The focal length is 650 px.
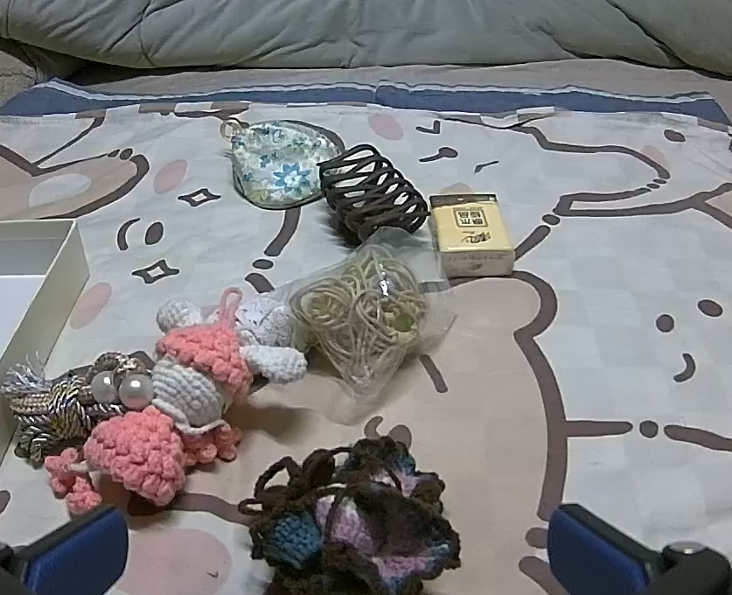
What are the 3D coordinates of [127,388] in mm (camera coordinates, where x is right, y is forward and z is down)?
(-120, 312, 45)

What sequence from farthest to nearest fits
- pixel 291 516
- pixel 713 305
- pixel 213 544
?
pixel 713 305 > pixel 213 544 > pixel 291 516

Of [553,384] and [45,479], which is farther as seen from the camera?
[553,384]

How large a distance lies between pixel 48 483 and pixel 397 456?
0.19 metres

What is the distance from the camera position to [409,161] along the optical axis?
0.57 meters

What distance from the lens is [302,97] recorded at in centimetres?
67.9

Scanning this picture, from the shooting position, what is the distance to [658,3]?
29.63 inches

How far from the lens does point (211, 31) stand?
29.94 inches

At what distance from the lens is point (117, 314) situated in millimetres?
426

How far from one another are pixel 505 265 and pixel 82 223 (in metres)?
0.35

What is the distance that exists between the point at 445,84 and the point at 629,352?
43.9cm

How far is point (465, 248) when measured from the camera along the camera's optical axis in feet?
1.47

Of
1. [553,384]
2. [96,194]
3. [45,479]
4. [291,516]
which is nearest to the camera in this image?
[291,516]

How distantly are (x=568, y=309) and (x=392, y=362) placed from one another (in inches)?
5.21

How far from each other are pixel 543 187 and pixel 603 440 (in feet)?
0.85

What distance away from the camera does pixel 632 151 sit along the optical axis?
0.58 m

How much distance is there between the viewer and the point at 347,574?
10.02 inches

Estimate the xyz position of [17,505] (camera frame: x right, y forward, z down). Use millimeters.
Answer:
(-191, 307, 111)

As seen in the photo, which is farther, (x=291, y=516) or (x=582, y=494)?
(x=582, y=494)

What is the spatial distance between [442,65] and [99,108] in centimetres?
41.4

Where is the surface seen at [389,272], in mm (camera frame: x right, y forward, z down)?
(14, 390, -15)

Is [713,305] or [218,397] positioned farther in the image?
[713,305]

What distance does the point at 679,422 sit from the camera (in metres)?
0.35
